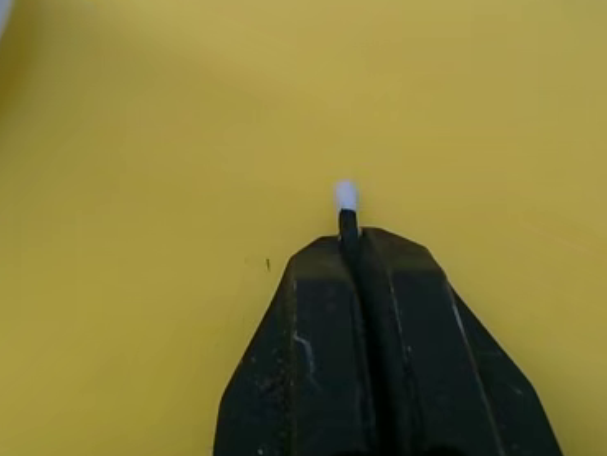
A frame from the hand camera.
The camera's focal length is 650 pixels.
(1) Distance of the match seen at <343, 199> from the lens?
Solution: about 10.8cm
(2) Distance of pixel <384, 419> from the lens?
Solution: about 6.8cm
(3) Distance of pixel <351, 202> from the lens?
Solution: about 10.7cm
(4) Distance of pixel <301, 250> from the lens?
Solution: about 9.2cm
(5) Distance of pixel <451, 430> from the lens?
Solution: about 6.2cm
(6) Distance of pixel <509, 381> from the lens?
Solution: about 6.8cm
